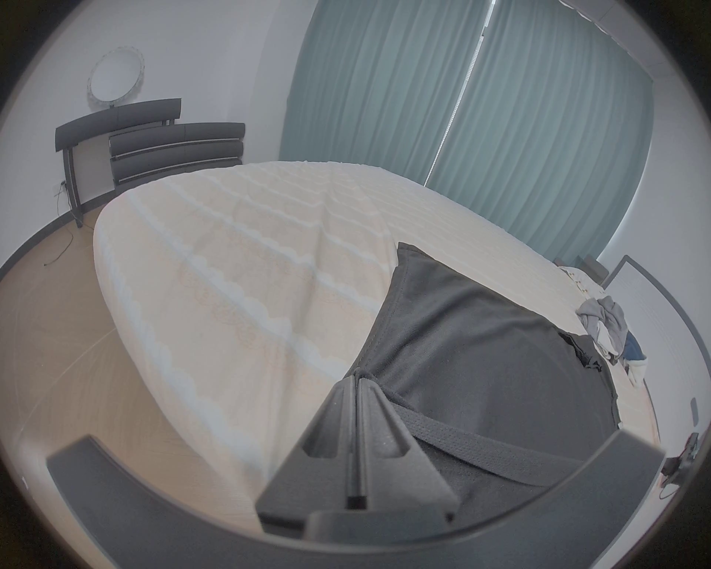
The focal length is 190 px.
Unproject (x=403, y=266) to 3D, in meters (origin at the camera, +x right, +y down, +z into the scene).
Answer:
(0.062, -0.022, 0.238)

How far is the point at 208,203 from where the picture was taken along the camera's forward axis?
240mm

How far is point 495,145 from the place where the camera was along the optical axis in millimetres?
1022

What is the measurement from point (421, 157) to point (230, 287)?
5.493 feet

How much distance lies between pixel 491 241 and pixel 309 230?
656mm

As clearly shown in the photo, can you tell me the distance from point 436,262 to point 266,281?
222 millimetres

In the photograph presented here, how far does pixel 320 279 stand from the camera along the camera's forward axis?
0.190 m

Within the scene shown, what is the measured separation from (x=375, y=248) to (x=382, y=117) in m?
1.668

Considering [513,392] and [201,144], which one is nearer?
[513,392]

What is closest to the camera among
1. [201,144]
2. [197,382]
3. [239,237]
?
[197,382]

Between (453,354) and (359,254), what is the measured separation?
15.9cm

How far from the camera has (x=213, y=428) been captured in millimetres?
80

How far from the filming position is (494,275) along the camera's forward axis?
1.146ft

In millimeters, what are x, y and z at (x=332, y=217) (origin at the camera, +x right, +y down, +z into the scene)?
(-36, -112, 309)

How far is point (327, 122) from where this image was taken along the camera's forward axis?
4.801 feet

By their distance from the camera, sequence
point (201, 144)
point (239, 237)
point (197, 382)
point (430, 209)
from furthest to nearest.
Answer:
point (201, 144) → point (430, 209) → point (239, 237) → point (197, 382)

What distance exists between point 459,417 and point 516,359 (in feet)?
0.400

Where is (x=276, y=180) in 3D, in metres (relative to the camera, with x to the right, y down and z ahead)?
(-0.178, -0.236, 0.387)

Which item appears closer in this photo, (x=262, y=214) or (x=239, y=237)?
(x=239, y=237)

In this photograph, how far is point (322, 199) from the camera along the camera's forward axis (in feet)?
1.164

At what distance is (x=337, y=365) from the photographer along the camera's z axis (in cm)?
12.9

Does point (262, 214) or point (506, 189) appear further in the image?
point (506, 189)

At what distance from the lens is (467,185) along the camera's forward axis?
1.265 meters
